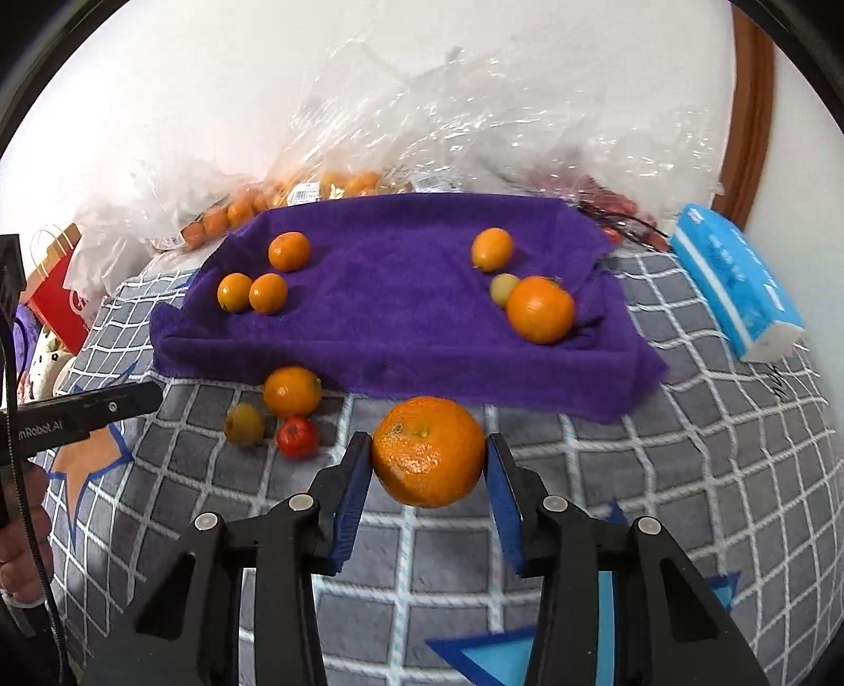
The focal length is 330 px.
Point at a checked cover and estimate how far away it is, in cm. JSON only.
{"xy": [659, 475], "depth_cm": 13.5}
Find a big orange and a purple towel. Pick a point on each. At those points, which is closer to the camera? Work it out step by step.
Big orange: at (428, 451), depth ≈ 10.2 cm
Purple towel: at (390, 312), depth ≈ 23.4 cm
Depths: 10.2 < 23.4
Closer to the camera: big orange
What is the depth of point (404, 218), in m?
0.304
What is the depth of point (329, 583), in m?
0.123
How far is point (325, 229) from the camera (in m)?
0.310
